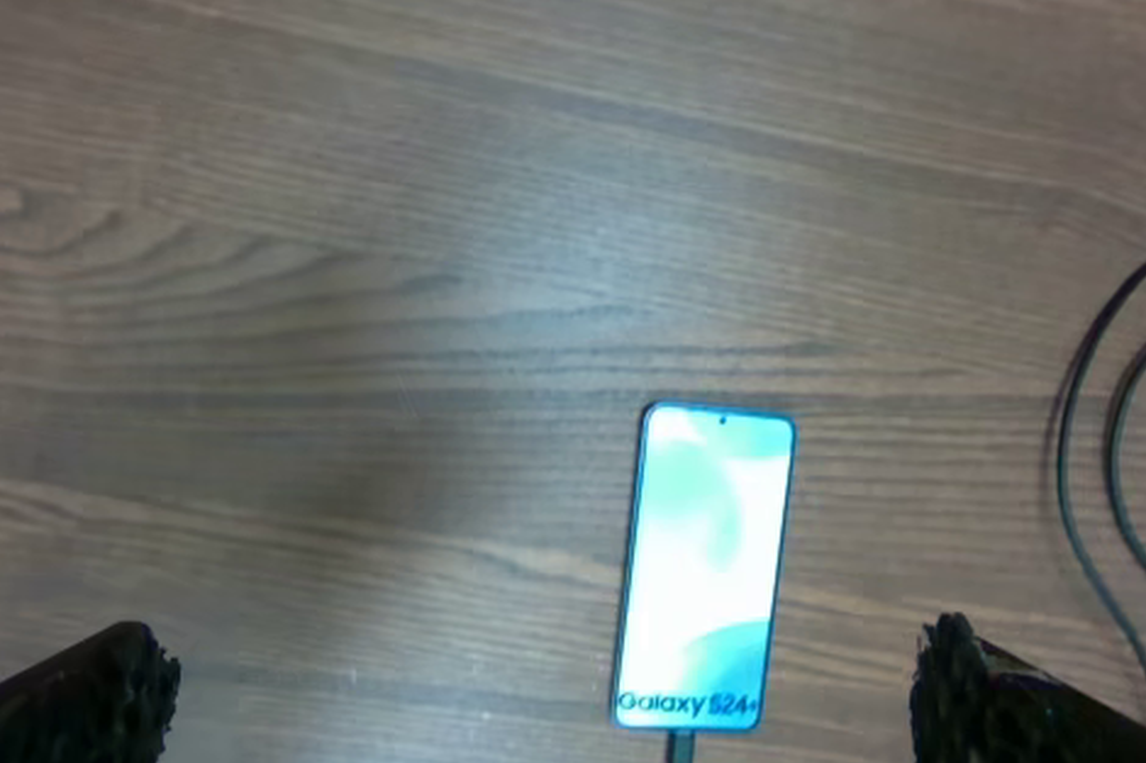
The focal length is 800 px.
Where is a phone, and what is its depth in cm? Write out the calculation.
Location: (715, 452)
Edge pixels: (684, 726), (722, 407)
Apparent size = √((722 − 684)² + (726 − 407)²) = 321 px
Actual size ≈ 15.7 cm
Distance from the camera = focal length × actual size ÷ apparent size = 800 × 15.7 ÷ 321 = 39.1 cm
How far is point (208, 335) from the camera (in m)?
0.348
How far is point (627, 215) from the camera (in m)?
0.372
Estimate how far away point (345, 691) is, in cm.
36.8
